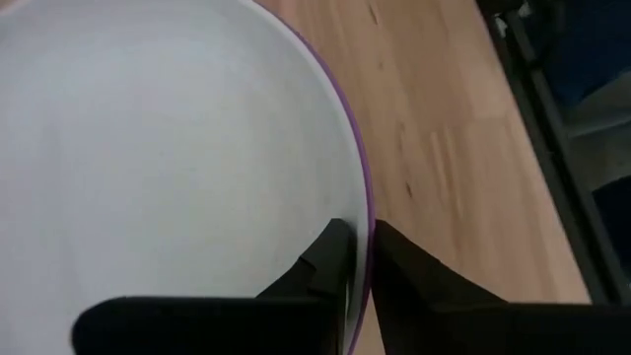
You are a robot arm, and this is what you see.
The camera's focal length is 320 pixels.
1. distance from camera to the point at [186, 289], in inches? No need to be exact. Leave out the unit.
5
2. Give me the range from the camera to the point at [158, 47]. In inches, please. No need to be exact. Leave out the unit.
5
3. Report the depth value at the point at [507, 92]. In inches, please. No need to be exact. Leave out the unit.
6
4. What's the z-distance of the point at [152, 176] from the camera, in inches? No need to be exact. Leave out the unit.
6
5. Could you estimate how far the point at [343, 44] is from the camera, in inches? No need to be exact. Leave out the unit.
7
6. Say the depth of the point at [129, 201]. In inches, please. No need to be exact. Leave out the unit.
6
7. How far back from the lens is the point at [545, 59], in inches? No need to be exact. Leave out the unit.
6
